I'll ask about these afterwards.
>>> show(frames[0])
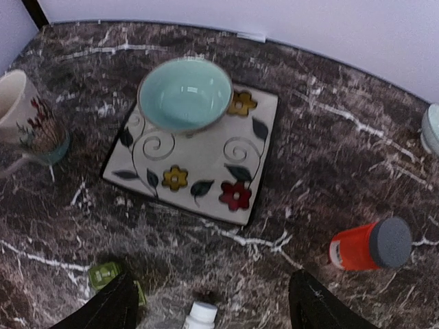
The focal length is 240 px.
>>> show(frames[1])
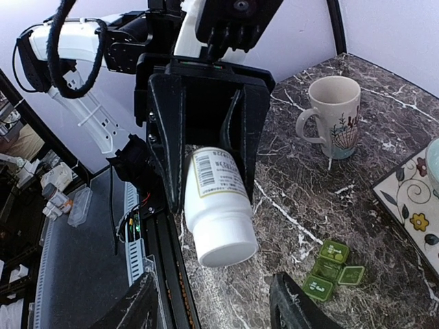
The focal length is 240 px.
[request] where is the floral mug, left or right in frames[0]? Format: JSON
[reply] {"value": "left"}
